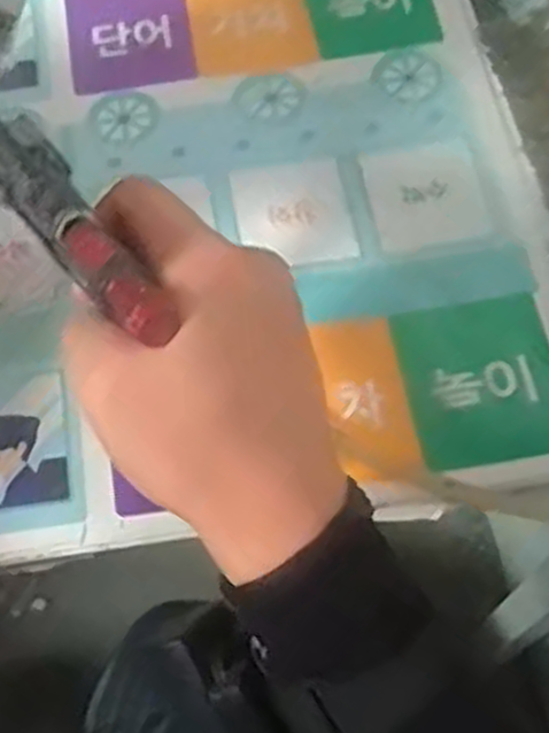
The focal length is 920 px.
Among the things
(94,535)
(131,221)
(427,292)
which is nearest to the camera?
(131,221)

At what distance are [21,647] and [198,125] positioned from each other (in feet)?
2.776

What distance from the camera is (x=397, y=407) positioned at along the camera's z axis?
1.466 feet

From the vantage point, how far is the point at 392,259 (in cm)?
48.3

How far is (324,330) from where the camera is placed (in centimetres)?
45.9

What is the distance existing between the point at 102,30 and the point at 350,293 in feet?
0.767

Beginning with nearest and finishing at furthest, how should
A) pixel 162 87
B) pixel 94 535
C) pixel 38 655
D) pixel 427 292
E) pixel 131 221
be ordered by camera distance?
pixel 131 221 → pixel 94 535 → pixel 427 292 → pixel 162 87 → pixel 38 655

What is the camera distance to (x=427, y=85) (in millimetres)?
541

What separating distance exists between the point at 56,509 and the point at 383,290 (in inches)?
7.68

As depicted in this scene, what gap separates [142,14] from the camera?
56.8 centimetres

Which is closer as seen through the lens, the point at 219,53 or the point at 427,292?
the point at 427,292

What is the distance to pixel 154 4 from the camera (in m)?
0.572

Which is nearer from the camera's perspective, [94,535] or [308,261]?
[94,535]

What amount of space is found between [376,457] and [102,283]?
0.628 feet

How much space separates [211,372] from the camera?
0.931 feet

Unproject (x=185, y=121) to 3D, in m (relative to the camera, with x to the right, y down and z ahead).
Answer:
(-0.051, -0.138, 0.529)

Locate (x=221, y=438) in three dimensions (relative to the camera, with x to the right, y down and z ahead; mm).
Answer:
(-17, 23, 287)

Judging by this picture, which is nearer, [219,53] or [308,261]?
[308,261]

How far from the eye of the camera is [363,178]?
1.672 ft

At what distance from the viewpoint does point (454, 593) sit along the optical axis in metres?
1.195

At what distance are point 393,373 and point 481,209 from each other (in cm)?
10.9

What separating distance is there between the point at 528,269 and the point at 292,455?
0.773ft

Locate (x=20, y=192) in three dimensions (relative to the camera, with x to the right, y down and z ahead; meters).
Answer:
(-0.083, -0.056, 0.299)
